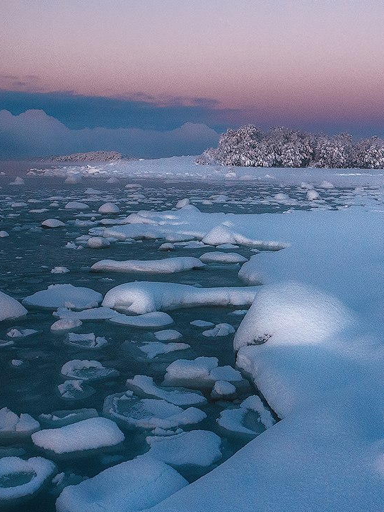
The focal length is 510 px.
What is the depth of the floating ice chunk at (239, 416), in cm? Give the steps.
Edge pixels: (222, 430), (266, 407)
Real span ≈ 27.4 cm
Apparent span = √((266 - 222)² + (430 - 407)²) = 50 px
Distance = focal length × real span / apparent span = 510 × 27.4 / 50 = 279.5 cm
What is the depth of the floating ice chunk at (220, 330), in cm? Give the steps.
Edge pixels: (201, 333), (235, 329)
Real span ≈ 27.4 cm
Apparent span = √((235 - 201)² + (333 - 329)²) = 34 px
Distance = focal length × real span / apparent span = 510 × 27.4 / 34 = 411.0 cm
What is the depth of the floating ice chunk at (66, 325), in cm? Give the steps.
Edge pixels: (50, 326), (82, 323)
Real span ≈ 26.1 cm
Apparent span = √((82 - 50)² + (326 - 323)²) = 32 px
Distance = focal length × real span / apparent span = 510 × 26.1 / 32 = 416.0 cm
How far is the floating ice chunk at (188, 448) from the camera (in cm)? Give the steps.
Edge pixels: (146, 453), (221, 453)
Real span ≈ 37.1 cm
Apparent span = 221 - 146 = 75 px
Distance = focal length × real span / apparent span = 510 × 37.1 / 75 = 252.3 cm
